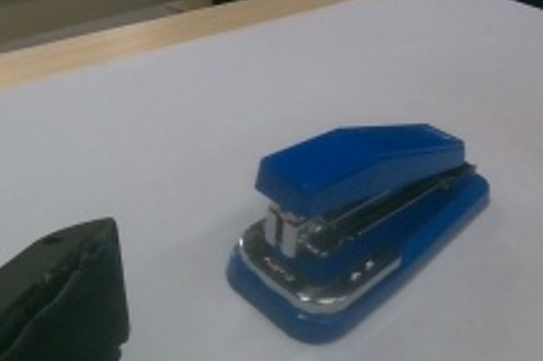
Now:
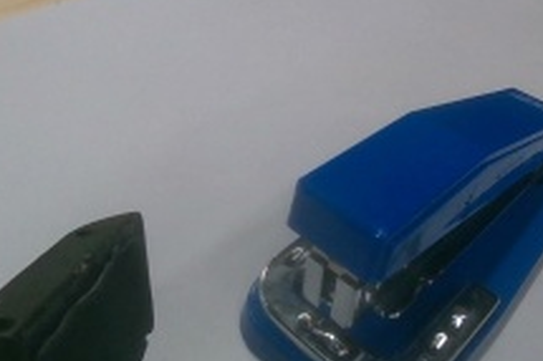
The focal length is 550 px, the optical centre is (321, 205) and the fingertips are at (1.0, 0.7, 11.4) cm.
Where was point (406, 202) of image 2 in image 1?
[324, 173]
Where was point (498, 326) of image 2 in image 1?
[404, 279]
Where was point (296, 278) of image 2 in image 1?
[262, 236]
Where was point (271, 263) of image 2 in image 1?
[245, 232]
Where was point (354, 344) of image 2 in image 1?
[296, 272]
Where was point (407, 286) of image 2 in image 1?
[334, 238]
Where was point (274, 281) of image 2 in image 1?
[248, 241]
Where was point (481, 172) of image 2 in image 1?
[379, 163]
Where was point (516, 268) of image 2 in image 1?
[419, 242]
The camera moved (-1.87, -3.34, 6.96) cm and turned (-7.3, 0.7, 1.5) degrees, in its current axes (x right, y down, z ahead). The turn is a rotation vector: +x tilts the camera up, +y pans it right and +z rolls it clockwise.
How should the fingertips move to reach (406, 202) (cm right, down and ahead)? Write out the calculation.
In image 1: (324, 173)
Lens distortion: small
Without the rotation = (324, 173) rotated by (7.3, -0.7, -1.5) degrees = (315, 102)
Shift in y = 102 - 202 = -100 px
Pixels from centre = 102 - 205 = -103 px
Depth = (focal length * move down - pixels from centre * move ahead) / shift = (550 * (-3.34) - (-103) * 6.96) / (-100) = (-1837 - (-716.88)) / (-100) = -1120.12 / (-100) = 11.2 cm
Right of the camera = (x - centre x) * depth / focal length = (406 - 321) * 11.2 / 550 = 1.7 cm
Down from the camera = (y - centre y) * depth / focal length = (202 - 205) * 11.2 / 550 = -0.1 cm
Offset = (right, down, depth) - fingertips = (1.7, -0.1, 11.2) - (1.0, 0.7, 11.4) = (0.7, -0.8, -0.2) cm
Between the fingers? yes
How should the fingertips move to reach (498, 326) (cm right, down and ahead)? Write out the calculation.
In image 1: (404, 279)
Lens distortion: small
Without the rotation = (404, 279) rotated by (7.3, -0.7, -1.5) degrees = (397, 206)
Shift in y = 206 - 326 = -120 px
Pixels from centre = 206 - 205 = 1 px
Depth = (focal length * move down - pixels from centre * move ahead) / shift = (550 * (-3.34) - 1 * 6.96) / (-120) = (-1837 - 6.96) / (-120) = -1843.96 / (-120) = 15.4 cm
Right of the camera = (x - centre x) * depth / focal length = (498 - 321) * 15.4 / 550 = 5.0 cm
Down from the camera = (y - centre y) * depth / focal length = (326 - 205) * 15.4 / 550 = 3.4 cm
Offset = (right, down, depth) - fingertips = (5.0, 3.4, 15.4) - (1.0, 0.7, 11.4) = (4.0, 2.7, 4.0) cm
Between the fingers? no
